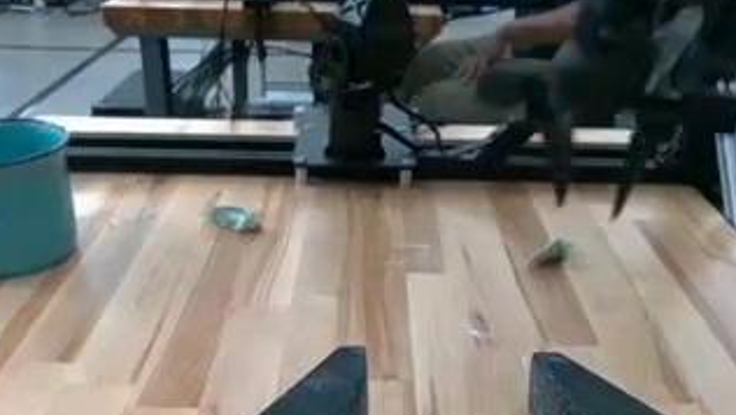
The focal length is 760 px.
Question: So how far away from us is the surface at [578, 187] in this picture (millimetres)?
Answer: About 783 millimeters

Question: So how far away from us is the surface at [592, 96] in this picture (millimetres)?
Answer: About 488 millimeters

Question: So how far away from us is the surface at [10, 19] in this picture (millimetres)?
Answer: About 5452 millimeters

